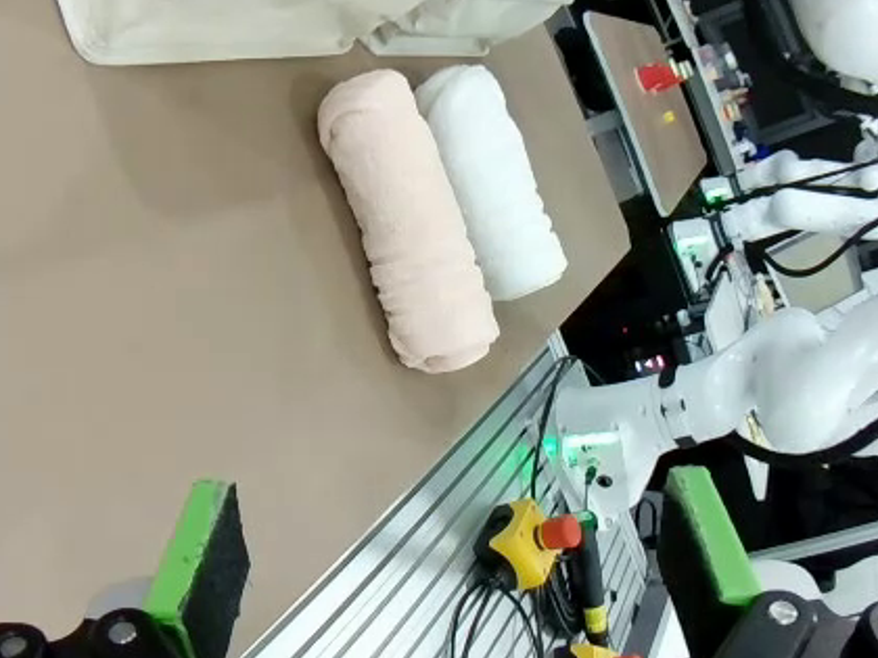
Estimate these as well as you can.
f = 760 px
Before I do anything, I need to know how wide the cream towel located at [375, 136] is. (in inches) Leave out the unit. 2.7
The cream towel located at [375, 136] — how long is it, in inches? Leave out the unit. 8.4
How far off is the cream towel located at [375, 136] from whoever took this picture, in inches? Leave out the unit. 19.9
